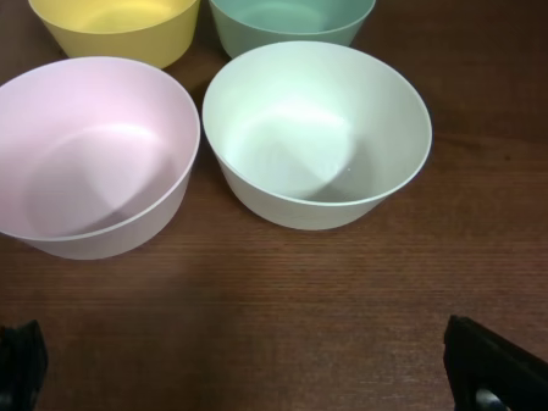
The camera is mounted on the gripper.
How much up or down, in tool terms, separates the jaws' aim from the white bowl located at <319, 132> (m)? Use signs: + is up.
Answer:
0.001
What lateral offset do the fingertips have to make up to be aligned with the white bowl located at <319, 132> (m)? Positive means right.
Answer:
0.054
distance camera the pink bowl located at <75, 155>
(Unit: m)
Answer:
0.244
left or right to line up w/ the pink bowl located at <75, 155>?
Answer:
left
